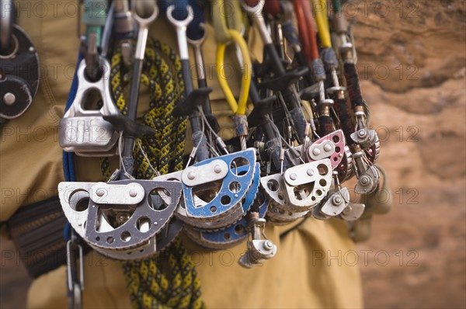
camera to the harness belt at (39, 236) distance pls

The photo places the harness belt at (39, 236) at a depth of 917mm.

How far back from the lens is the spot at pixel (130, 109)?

The camera sees the spot at pixel (130, 109) at a depth of 865mm.

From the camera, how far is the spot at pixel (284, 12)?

The scene depth at the spot at pixel (284, 12) is 950mm.

